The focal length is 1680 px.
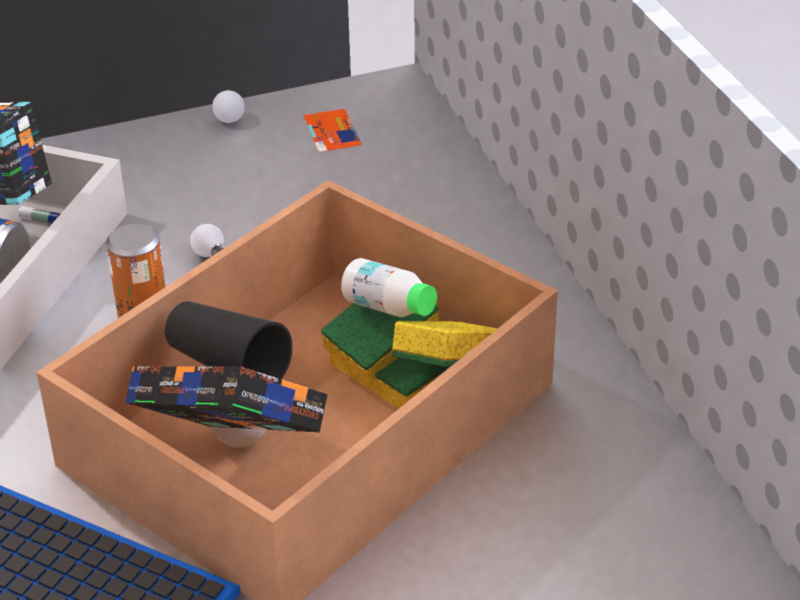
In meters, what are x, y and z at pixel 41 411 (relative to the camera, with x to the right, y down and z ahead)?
(-0.359, 0.112, 1.678)

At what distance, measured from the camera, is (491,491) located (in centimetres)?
158.1

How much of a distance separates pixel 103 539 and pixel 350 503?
0.760 feet

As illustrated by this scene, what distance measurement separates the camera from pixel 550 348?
166.4cm

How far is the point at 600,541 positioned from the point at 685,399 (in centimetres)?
18.7

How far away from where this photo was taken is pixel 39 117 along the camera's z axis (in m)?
2.454

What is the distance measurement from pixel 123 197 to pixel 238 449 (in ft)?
1.405

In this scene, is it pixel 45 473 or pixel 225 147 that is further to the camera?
pixel 225 147

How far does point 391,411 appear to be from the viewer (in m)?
1.666

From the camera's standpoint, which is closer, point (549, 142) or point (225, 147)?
point (549, 142)

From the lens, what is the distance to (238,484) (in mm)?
1589

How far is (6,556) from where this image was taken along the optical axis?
59.17 inches

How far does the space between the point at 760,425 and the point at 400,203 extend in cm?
60.2

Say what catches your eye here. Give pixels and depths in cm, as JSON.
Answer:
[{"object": "cup", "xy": [229, 339], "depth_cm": 155.4}, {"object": "bottle", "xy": [387, 289], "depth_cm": 162.6}]

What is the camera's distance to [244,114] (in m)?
2.105

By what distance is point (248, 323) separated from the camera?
1.559m

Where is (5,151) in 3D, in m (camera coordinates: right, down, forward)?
(-0.416, -0.157, 1.769)

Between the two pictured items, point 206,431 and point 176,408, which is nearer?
point 176,408
